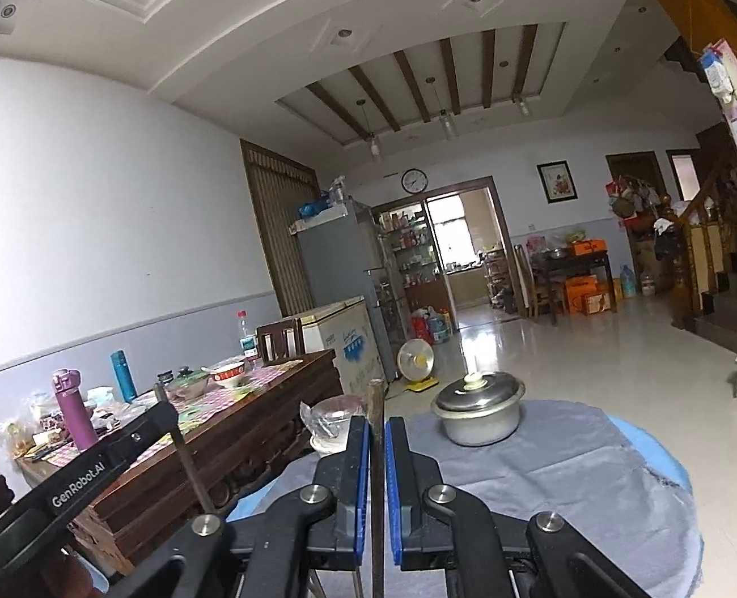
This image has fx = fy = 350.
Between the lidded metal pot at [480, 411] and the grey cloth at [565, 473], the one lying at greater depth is the lidded metal pot.
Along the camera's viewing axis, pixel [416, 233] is 16 feet out.
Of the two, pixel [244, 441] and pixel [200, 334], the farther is pixel [200, 334].
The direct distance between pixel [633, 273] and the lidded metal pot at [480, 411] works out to 16 feet.
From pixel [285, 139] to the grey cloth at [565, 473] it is 12 feet.
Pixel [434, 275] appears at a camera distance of 16 feet.
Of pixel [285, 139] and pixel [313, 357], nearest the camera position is pixel [313, 357].
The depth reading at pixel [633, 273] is 13 feet.
